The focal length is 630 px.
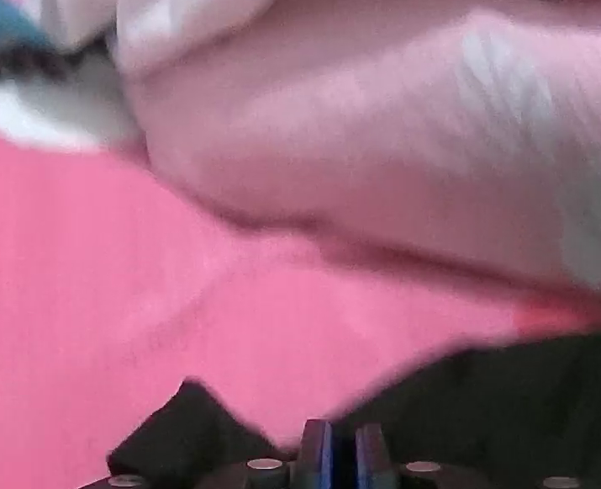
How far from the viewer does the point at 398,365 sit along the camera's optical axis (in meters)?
0.200

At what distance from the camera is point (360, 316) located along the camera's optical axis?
0.213 meters

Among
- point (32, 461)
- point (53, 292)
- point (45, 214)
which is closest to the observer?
point (32, 461)

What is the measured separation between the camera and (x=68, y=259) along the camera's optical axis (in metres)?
0.190

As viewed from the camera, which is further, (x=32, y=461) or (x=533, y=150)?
(x=533, y=150)

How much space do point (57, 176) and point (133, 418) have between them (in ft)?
0.345

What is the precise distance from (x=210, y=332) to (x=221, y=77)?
91 millimetres

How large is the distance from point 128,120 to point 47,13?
0.059 m

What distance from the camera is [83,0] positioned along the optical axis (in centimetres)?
22.5

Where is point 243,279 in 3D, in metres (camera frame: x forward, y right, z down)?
(0.208, -0.019, 0.011)

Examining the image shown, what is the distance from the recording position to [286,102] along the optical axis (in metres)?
0.207

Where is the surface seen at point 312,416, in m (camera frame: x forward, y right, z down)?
(0.174, 0.003, 0.049)

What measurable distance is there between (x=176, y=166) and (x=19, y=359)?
101 millimetres

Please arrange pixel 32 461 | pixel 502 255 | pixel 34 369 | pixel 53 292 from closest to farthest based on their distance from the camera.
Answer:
pixel 32 461
pixel 34 369
pixel 53 292
pixel 502 255

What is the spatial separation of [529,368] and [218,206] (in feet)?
0.408

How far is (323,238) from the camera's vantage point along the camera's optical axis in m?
0.231

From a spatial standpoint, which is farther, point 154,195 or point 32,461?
point 154,195

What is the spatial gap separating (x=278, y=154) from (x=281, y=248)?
3.3 cm

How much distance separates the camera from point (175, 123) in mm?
229

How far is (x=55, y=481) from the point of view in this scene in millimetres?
133

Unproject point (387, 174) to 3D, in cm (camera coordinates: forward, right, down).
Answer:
(20.8, 2.9, -2.4)

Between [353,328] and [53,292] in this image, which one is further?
[353,328]

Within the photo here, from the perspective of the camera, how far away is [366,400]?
0.182 meters
